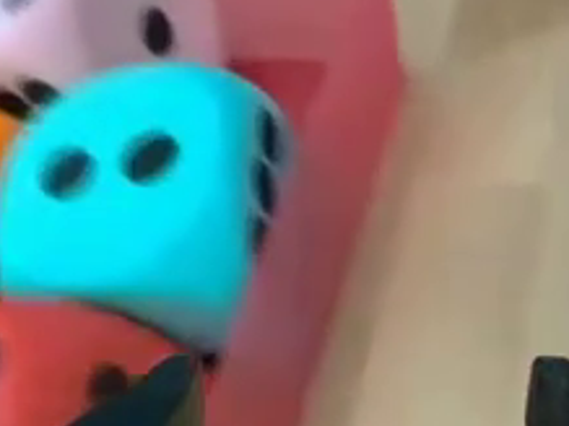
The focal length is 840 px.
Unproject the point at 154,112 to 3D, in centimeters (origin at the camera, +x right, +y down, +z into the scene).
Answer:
(-3.8, -2.9, 24.7)

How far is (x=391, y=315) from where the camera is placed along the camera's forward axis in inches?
11.04

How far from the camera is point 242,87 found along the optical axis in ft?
0.83

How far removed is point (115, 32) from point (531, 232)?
0.15 metres

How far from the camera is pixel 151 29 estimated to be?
29.8 centimetres

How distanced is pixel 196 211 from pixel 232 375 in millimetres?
45

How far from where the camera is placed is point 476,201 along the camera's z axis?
291 millimetres

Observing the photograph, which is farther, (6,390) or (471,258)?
(471,258)

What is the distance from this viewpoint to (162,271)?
8.62 inches

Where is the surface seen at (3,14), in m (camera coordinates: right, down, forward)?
(-0.096, -0.068, 0.289)

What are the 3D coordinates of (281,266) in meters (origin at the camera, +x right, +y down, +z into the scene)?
(-0.001, 0.016, 0.247)

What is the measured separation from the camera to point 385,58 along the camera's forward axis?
309 millimetres

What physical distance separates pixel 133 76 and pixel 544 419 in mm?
190

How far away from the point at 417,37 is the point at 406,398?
152 mm

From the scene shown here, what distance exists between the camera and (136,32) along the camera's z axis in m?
0.29

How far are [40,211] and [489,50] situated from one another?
0.594ft

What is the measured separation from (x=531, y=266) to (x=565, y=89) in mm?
72

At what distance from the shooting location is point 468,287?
0.28m

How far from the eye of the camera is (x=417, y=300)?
11.04 inches

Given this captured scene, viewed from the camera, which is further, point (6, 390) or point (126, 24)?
point (126, 24)
